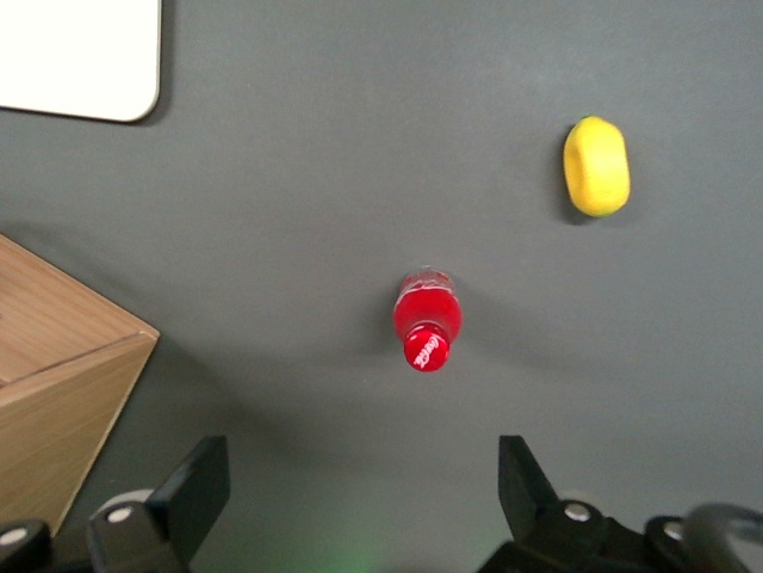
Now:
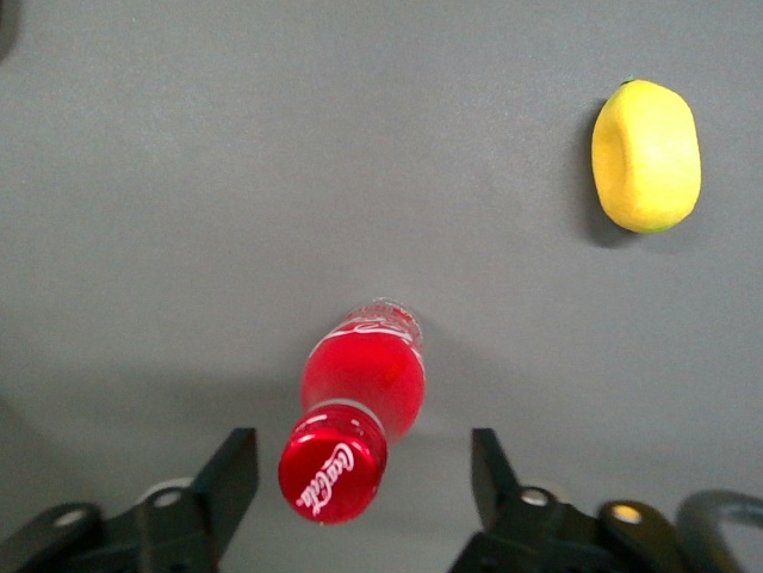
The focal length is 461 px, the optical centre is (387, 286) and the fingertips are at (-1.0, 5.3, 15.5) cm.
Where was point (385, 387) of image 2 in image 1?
[445, 314]
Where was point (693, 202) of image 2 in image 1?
[625, 197]
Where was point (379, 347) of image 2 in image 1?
[437, 296]
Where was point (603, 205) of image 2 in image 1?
[572, 198]
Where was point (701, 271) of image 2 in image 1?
[639, 238]
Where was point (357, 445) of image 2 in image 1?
[438, 337]
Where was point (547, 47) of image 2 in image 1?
[532, 90]
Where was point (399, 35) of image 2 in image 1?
[430, 82]
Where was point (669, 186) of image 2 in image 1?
[609, 189]
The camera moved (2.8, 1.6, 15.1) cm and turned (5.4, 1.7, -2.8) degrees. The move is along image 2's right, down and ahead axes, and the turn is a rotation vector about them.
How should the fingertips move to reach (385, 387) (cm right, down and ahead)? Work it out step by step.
Same point in image 1: (445, 314)
Lens distortion: small
With the camera's turn undone = (445, 314) rotated by (-5.4, -1.7, 2.8) degrees = (429, 360)
Disparity in x = 429 − 385 = 44 px
Pixels from centre = 429 − 387 = 42 px
Depth = (focal length × move right − pixels from centre × move ahead) / disparity = (461 × 2.8 − 42 × 15.1) / 44 = (1290.8 − 634.2) / 44 = 656.6 / 44 = 14.9 cm
Right of the camera = (x − centre x) × depth / focal length = (385 − 387) × 14.9 / 461 = -0.1 cm
Down from the camera = (y − centre y) × depth / focal length = (387 − 286) × 14.9 / 461 = 3.3 cm
From the fingertips = (right, down, depth) − fingertips = (-0.1, 3.3, 14.9) − (-1.0, 5.3, 15.5) = (0.9, -2.0, -0.6) cm
Would the fingertips close on that exact spot? no
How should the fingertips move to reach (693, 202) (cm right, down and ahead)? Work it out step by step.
Same point in image 1: (625, 197)
Lens distortion: small
With the camera's turn undone = (625, 197) rotated by (-5.4, -1.7, 2.8) degrees = (608, 253)
Disparity in x = 608 − 693 = -85 px
Pixels from centre = 608 − 387 = 221 px
Depth = (focal length × move right − pixels from centre × move ahead) / disparity = (461 × 2.8 − 221 × 15.1) / (-85) = (1290.8 − 3337.1) / (-85) = -2046.3 / (-85) = 24.1 cm
Right of the camera ≈ 16.2 cm
Down from the camera ≈ -4.5 cm
From the fingertips = (right, down, depth) − fingertips = (16.2, -4.5, 24.1) − (-1.0, 5.3, 15.5) = (17.2, -9.8, 8.6) cm
Would the fingertips close on that exact spot? no
